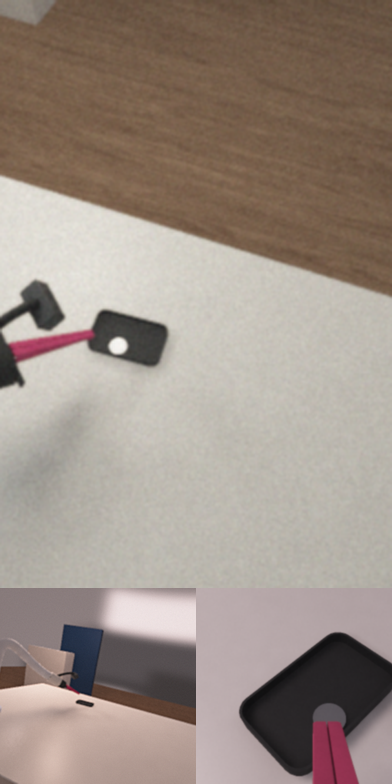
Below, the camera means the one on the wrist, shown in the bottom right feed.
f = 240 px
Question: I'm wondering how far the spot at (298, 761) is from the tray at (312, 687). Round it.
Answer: 6 cm

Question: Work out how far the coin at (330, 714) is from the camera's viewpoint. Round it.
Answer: 17 cm

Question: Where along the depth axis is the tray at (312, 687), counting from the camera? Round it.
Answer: 19 cm

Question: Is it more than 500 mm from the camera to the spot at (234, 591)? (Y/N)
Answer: N

